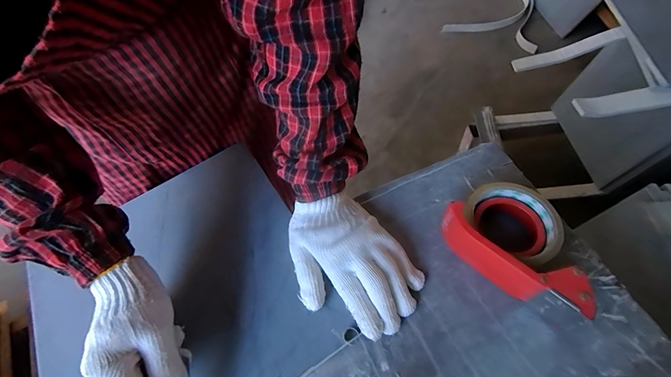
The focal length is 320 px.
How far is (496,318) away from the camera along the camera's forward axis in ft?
1.060

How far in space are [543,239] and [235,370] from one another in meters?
0.332

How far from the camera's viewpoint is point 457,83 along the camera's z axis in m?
1.307

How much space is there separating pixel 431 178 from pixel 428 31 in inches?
52.91

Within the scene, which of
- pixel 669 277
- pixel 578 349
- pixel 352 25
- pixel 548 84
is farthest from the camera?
pixel 548 84

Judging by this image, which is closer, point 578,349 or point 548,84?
point 578,349

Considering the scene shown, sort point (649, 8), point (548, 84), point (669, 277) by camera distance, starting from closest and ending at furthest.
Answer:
point (669, 277)
point (649, 8)
point (548, 84)

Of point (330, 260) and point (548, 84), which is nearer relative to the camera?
point (330, 260)

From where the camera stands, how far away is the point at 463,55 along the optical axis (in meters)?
1.394

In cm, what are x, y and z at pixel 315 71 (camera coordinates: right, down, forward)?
(-1.6, -9.1, 25.1)

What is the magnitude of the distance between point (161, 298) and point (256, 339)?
0.100 m

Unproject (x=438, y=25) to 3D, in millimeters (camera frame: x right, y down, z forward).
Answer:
(476, -756, 1493)

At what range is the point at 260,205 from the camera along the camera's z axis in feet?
1.322

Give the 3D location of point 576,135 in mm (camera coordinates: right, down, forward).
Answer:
(685, -150, 911)

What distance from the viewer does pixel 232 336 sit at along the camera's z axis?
1.073 ft

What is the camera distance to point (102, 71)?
0.304 m

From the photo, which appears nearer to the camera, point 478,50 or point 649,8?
point 649,8

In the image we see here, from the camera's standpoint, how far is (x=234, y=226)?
396 mm

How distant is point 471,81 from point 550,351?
121.5 centimetres

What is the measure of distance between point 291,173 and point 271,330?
162 mm

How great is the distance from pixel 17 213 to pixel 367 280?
12.16 inches

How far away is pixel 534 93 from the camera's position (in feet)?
4.084

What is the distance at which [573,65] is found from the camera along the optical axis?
46.65 inches
